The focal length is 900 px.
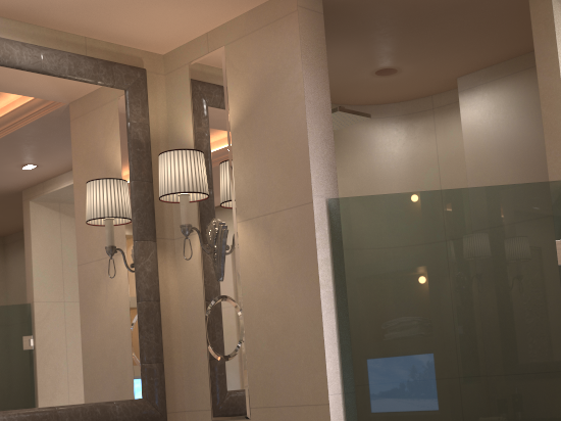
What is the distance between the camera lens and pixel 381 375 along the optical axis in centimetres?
609

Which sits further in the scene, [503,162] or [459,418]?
[459,418]

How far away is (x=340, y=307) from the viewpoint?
18.4 feet

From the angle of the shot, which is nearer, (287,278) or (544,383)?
(287,278)

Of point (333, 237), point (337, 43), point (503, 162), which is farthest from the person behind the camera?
point (333, 237)

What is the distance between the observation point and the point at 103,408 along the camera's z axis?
3.04m

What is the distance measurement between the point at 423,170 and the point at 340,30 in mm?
1084

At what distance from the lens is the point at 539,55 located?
120 inches

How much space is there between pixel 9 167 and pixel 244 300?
2.91 ft

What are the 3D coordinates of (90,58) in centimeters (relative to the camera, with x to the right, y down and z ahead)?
(-67, -53, 328)

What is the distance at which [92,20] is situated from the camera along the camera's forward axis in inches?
126

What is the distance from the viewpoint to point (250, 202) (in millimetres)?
3119

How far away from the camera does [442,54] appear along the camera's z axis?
3.76 m

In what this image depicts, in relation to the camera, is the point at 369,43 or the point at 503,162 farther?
the point at 503,162

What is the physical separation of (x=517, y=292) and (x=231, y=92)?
365 centimetres

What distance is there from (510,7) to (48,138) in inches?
67.3

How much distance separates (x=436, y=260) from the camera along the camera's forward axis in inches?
254

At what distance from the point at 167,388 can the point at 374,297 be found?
10.5 ft

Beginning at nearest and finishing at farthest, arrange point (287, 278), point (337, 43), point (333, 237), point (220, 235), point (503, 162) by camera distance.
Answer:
point (287, 278), point (220, 235), point (337, 43), point (503, 162), point (333, 237)

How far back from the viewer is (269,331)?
3002mm

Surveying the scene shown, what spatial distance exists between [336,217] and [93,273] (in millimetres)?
2916

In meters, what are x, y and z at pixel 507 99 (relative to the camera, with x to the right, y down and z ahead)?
(0.97, -0.47, 3.87)

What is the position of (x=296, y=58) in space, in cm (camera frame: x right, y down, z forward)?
(5, -49, 300)
